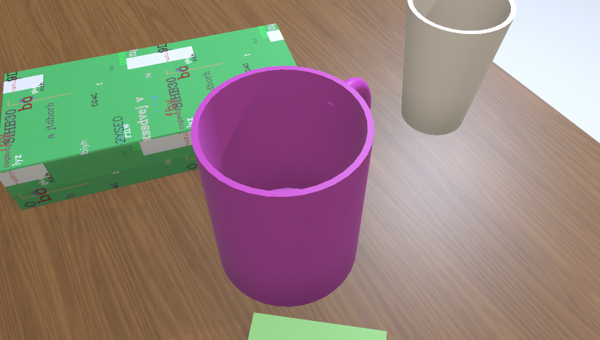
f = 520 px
Question: please estimate depth for pixel x=162, y=150
(1) 18 centimeters
(2) 10 centimeters
(3) 61 centimeters
(4) 33 centimeters
Answer: 4

Question: What depth does the camera see the cup at x=448, y=58 at?
(1) 11 centimeters
(2) 31 centimeters
(3) 19 centimeters
Answer: 2

Question: Distance of the box at x=117, y=113 from the lens?
(1) 9 centimeters
(2) 33 centimeters
(3) 63 centimeters
(4) 18 centimeters
Answer: 2

